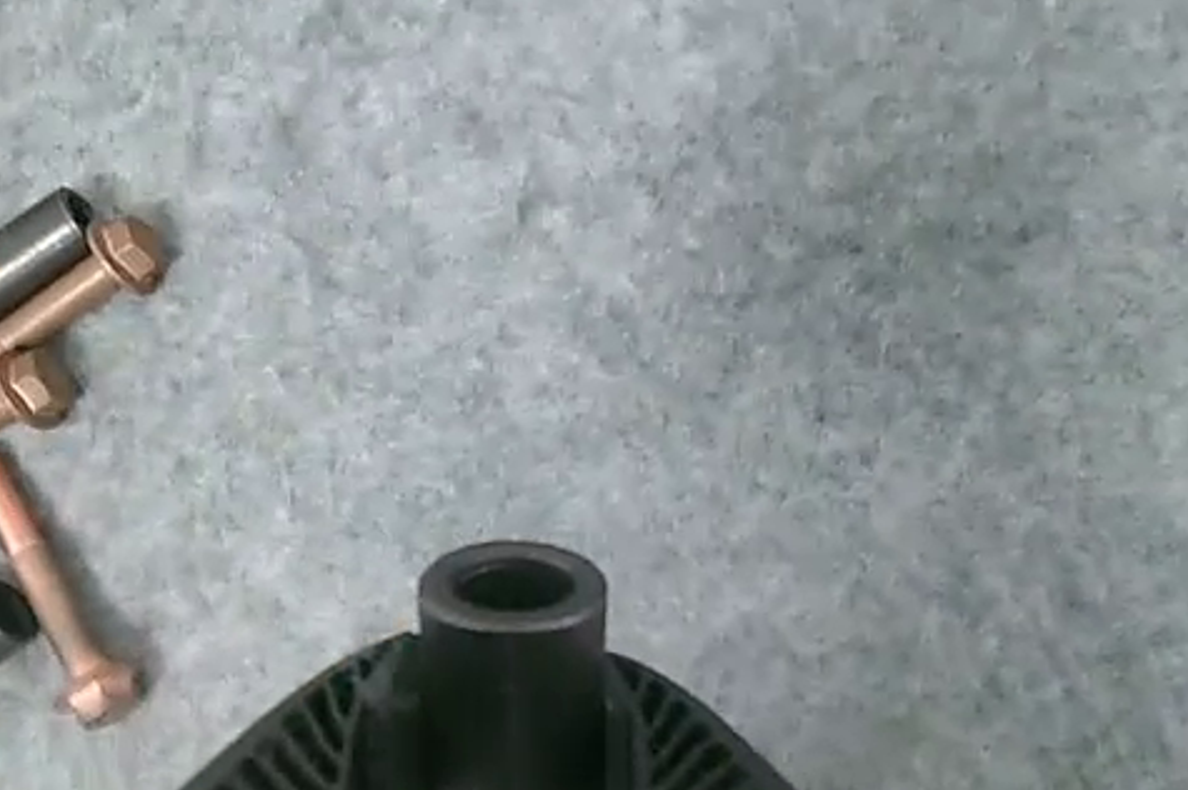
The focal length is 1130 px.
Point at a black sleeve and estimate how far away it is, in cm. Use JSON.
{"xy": [511, 768], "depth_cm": 11.9}
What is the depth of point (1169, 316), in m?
0.23
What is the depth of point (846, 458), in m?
0.24
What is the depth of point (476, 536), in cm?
26.0
